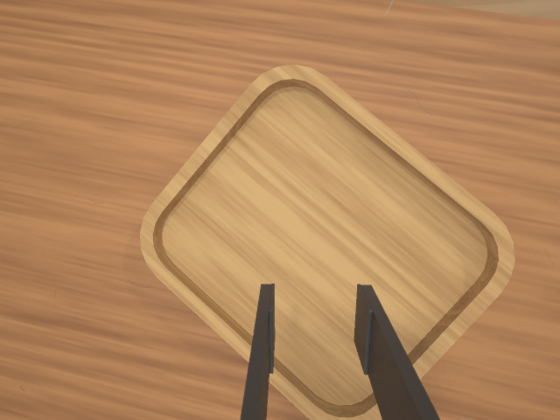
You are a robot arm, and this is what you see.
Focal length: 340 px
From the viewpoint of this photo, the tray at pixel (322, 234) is 0.187 metres away.
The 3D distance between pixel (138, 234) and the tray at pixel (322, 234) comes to 0.107 metres.
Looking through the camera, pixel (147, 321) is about 0.201 metres away.
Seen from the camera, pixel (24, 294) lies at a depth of 0.210 metres.
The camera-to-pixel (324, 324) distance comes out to 0.187 metres.
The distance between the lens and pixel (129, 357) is 0.202 metres.
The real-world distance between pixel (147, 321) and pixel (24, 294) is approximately 0.080 metres.
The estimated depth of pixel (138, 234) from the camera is 0.202 metres.
